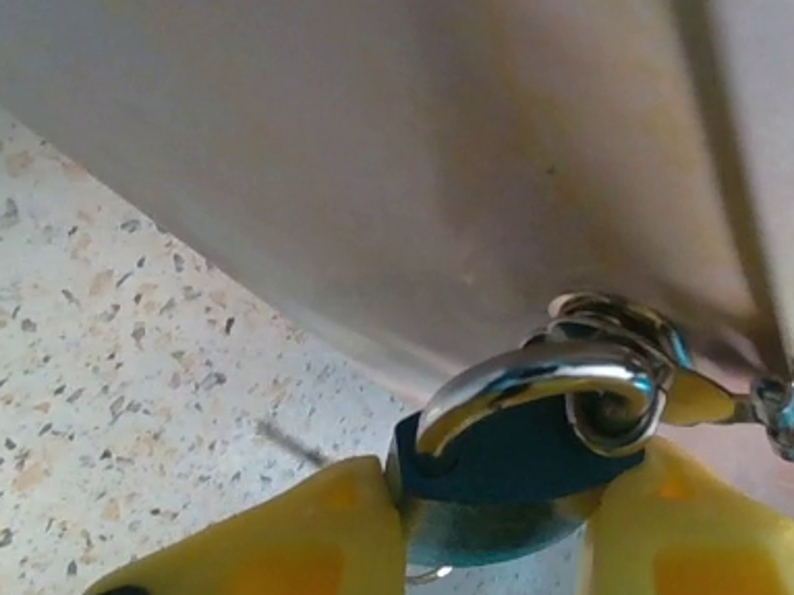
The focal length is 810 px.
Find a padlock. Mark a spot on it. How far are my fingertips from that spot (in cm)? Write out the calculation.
Where the fingertips would meet: at (496, 498), depth ≈ 9.3 cm
Padlock: at (492, 473), depth ≈ 7.7 cm
Ahead = object depth - fingertip depth = 7.7 - 9.3 = -1.6 cm
Right of the fingertips ≈ -0.1 cm
Down from the fingertips ≈ -0.8 cm
Straight-line distance = sqrt(ahead^2 + right^2 + down^2) = sqrt((-1.6)^2 + (-0.1)^2 + (-0.8)^2) = 1.8 cm
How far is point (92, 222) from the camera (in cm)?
13.8
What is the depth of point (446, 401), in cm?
7.5
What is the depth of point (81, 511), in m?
0.15
